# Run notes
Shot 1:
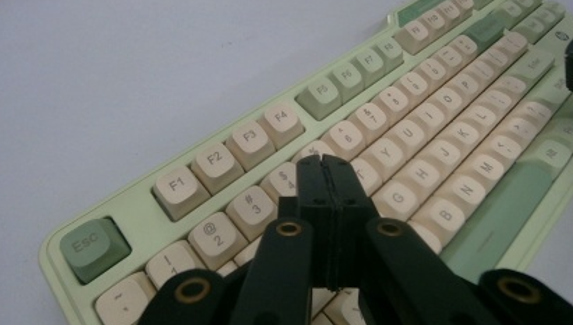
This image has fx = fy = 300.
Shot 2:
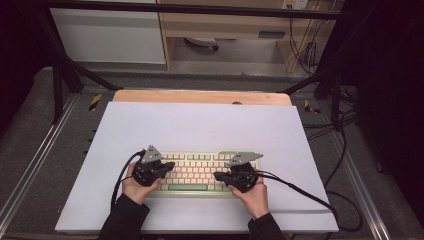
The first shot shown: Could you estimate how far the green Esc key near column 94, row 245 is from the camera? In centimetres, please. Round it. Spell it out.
Eleven centimetres.
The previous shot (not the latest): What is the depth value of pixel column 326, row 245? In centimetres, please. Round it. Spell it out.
Seven centimetres.
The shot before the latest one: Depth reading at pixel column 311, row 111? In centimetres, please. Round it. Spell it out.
Sixteen centimetres.
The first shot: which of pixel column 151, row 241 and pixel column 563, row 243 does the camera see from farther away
Pixel column 563, row 243.
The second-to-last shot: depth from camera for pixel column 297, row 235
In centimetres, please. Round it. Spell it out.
Seven centimetres.
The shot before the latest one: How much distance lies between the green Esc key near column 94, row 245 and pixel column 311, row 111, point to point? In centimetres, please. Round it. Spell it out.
Eleven centimetres.
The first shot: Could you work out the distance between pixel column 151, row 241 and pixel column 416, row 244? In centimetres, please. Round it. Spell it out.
Ten centimetres.
